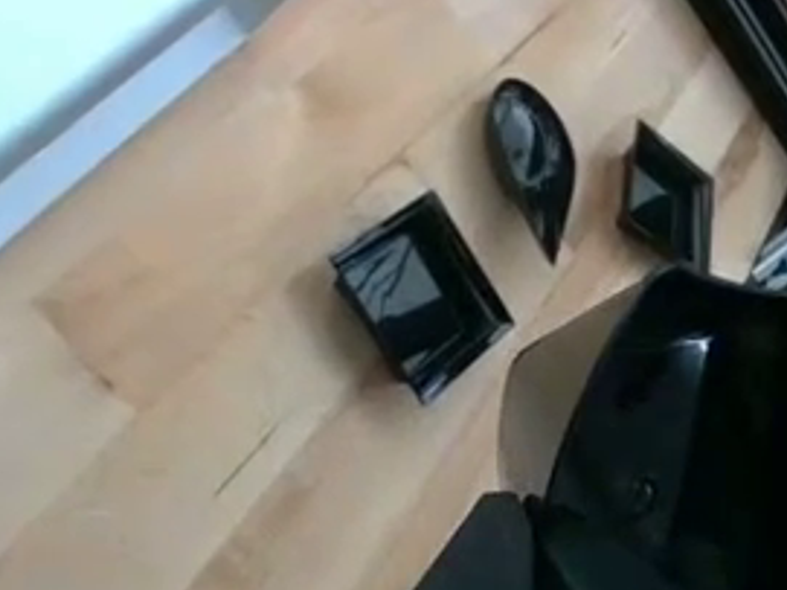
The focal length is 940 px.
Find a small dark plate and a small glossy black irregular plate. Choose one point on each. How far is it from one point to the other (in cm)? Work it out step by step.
Small dark plate: pixel (419, 292), depth ≈ 35.8 cm
Small glossy black irregular plate: pixel (527, 138), depth ≈ 41.6 cm
Difference across the image ≈ 8.6 cm
Depth difference = 41.6 − 35.8 = 5.8 cm
Straight-line distance = √(difference across the image² + depth difference²) = √(8.6² + 5.8²) = 10.4 cm
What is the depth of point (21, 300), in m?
0.269
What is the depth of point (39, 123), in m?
0.125
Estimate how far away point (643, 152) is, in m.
0.469
